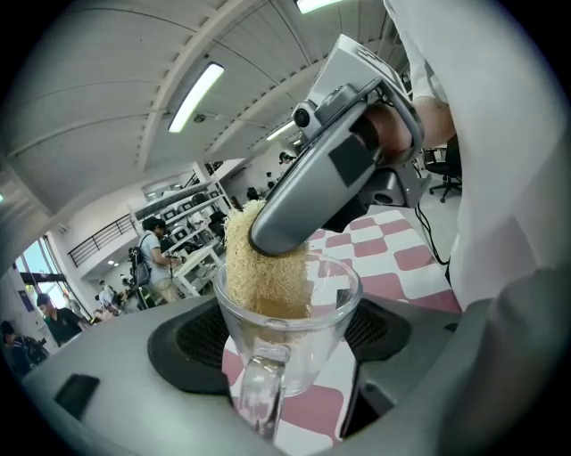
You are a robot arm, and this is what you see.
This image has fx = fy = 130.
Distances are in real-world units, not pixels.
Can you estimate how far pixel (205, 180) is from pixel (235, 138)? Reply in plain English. About 1.56 m apart.
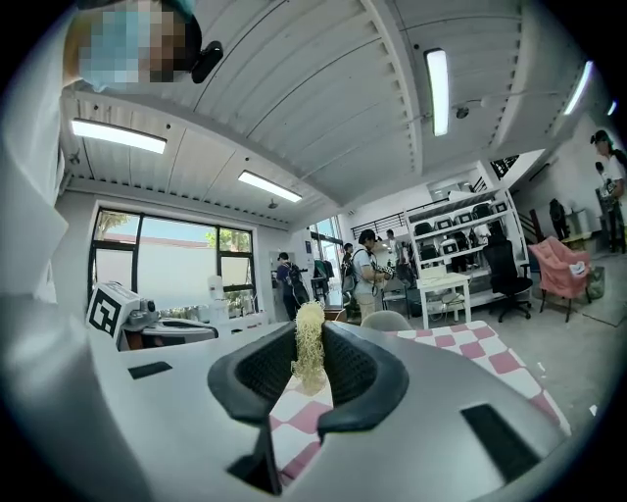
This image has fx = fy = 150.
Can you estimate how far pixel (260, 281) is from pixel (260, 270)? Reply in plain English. About 0.32 m apart.
